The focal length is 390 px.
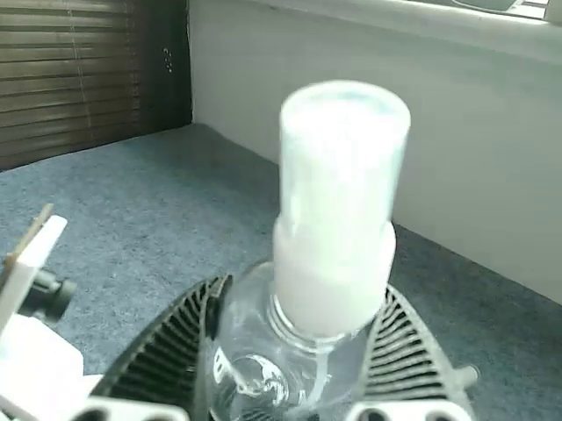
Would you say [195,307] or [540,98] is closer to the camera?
[195,307]

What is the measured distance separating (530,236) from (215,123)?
573 mm

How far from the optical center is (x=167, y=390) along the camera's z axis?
8.1 centimetres

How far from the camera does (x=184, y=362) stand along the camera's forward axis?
0.289ft

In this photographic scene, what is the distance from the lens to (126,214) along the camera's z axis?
443 mm

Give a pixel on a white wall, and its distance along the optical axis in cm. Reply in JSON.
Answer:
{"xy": [492, 149], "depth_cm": 44.0}

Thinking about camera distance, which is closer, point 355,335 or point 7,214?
point 355,335

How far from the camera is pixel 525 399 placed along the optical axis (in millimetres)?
310

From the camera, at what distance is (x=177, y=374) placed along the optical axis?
0.09 metres

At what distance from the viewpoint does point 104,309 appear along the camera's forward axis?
343 mm

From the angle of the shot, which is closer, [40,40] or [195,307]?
[195,307]

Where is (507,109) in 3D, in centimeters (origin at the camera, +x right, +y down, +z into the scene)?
(22.5, -10.6, 41.1)

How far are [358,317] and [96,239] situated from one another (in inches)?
14.91

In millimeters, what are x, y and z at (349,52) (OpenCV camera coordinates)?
(76, -206, 514)

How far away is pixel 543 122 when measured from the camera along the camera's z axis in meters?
0.39

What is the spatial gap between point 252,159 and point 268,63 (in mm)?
169

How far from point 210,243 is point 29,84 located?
0.41 metres

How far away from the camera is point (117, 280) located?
37.0 centimetres
